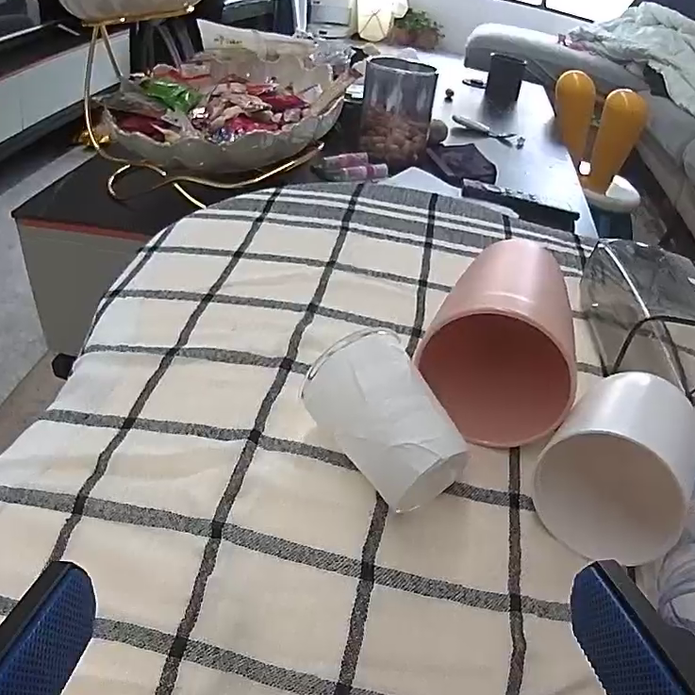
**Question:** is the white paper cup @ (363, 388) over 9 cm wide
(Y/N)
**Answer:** N

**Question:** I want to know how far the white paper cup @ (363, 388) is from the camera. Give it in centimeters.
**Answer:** About 22.9 cm

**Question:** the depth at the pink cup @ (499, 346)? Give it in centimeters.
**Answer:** About 24.6 cm

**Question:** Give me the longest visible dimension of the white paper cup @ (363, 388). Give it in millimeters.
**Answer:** About 74 mm

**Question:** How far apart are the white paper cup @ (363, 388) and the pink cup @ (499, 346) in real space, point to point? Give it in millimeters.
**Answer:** About 66 mm

